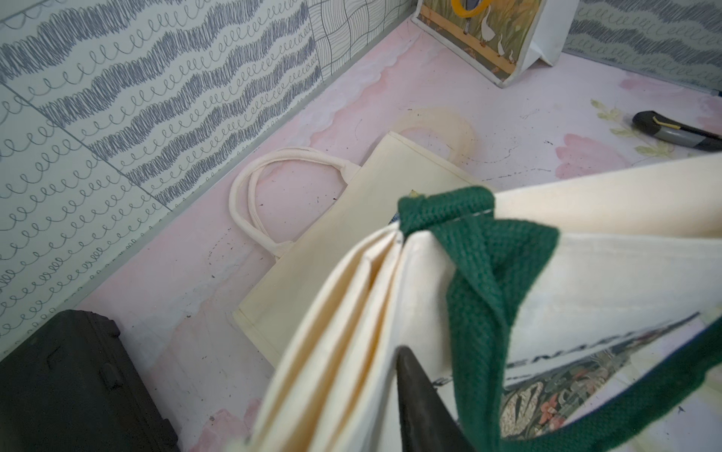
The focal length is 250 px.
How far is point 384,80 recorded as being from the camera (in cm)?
54.3

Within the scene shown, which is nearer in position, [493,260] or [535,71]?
[493,260]

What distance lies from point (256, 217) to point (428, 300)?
0.374 metres

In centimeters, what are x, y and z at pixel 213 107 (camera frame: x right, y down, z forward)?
(-24.2, -17.7, 43.0)

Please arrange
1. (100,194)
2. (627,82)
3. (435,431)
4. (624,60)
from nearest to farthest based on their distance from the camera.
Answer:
(435,431) → (100,194) → (627,82) → (624,60)

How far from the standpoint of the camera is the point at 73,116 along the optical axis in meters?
0.310

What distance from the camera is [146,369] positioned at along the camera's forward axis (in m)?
0.329

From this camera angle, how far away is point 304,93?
0.563 meters

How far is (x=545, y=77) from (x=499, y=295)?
0.597 metres

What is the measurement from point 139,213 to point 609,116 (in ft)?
2.679

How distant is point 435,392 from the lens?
0.235 ft

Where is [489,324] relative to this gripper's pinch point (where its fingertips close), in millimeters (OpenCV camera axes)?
(45, -17, -10)

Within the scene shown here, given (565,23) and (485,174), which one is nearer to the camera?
(485,174)

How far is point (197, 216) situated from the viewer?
0.435m

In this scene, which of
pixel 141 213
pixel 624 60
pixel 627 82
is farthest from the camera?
pixel 624 60

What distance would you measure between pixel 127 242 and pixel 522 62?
0.761 m

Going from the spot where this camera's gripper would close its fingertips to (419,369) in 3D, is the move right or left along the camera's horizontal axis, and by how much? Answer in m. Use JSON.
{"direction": "right", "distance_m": 0.020}

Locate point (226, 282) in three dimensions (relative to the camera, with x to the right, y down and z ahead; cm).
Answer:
(-19.1, 8.7, 37.4)

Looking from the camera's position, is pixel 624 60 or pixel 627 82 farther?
pixel 624 60

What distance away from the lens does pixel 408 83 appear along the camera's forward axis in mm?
530

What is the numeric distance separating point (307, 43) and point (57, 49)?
361 mm

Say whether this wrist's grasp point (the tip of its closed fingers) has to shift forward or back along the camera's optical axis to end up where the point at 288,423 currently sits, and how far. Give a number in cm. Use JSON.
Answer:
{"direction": "back", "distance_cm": 3.1}

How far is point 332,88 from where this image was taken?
54.9 centimetres

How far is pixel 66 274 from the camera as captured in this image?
1.275 feet

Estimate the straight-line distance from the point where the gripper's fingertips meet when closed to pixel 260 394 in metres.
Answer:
0.279

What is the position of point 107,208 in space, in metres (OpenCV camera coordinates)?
(-0.378, -0.016, 0.386)

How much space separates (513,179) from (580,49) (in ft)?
1.412
